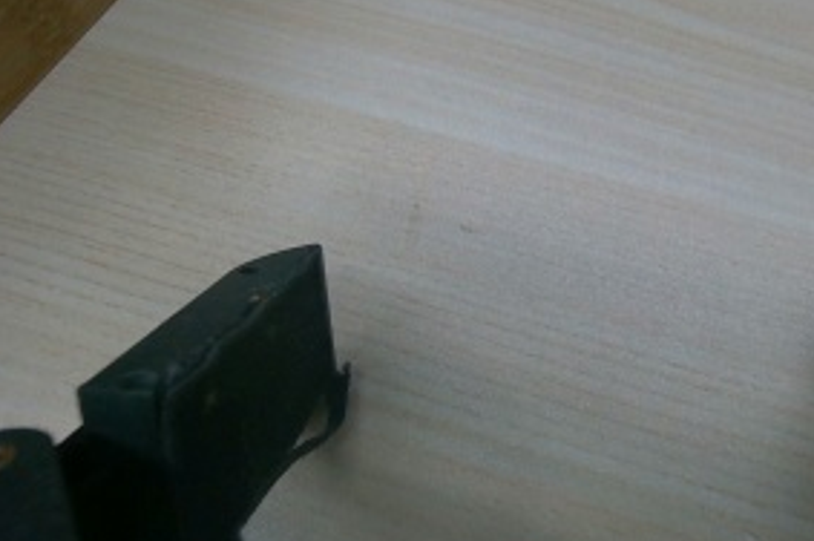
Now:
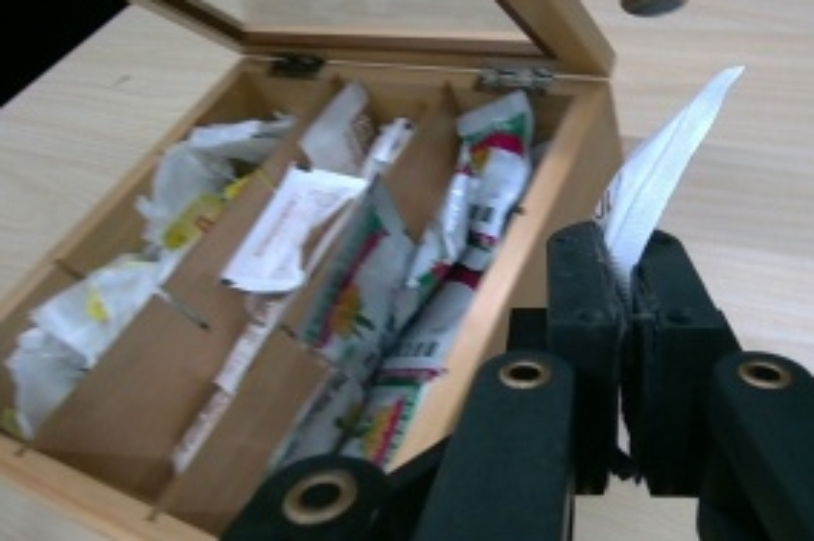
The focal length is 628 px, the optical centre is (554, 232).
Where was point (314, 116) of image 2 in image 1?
out of view
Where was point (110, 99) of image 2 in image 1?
out of view
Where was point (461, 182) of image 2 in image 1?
out of view
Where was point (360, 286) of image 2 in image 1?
out of view
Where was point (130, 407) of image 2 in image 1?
out of view
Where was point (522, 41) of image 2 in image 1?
out of view
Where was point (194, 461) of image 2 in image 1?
out of view
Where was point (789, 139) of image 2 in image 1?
out of view
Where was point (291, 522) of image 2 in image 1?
on the gripper
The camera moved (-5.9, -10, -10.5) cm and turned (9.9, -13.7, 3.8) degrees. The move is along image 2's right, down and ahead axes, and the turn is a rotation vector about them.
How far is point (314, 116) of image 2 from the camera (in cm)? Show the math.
Same point in image 1: out of view, so can't triangulate
Depth by eye: about 31.6 cm
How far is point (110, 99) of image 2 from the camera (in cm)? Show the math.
Same point in image 1: out of view, so can't triangulate
Depth by eye: about 52.3 cm
